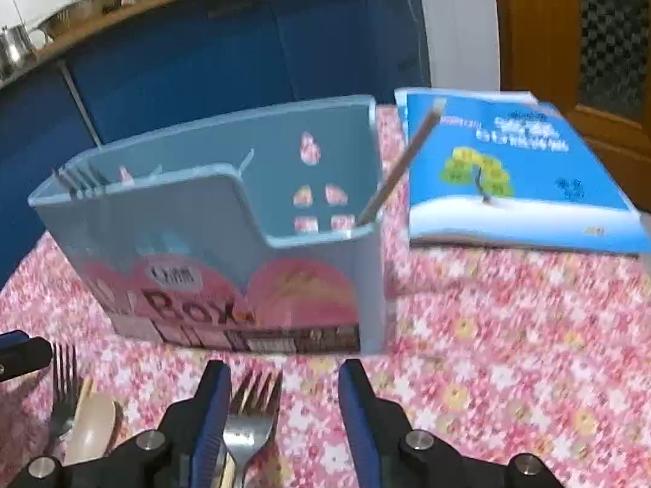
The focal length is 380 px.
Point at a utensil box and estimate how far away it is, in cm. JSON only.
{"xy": [214, 233], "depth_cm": 15.0}
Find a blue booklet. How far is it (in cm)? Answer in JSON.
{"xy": [502, 172], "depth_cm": 25.4}
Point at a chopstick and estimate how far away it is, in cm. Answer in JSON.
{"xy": [431, 120], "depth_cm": 9.5}
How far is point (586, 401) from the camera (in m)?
0.130
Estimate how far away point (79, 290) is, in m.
0.297
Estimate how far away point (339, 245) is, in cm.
14.8
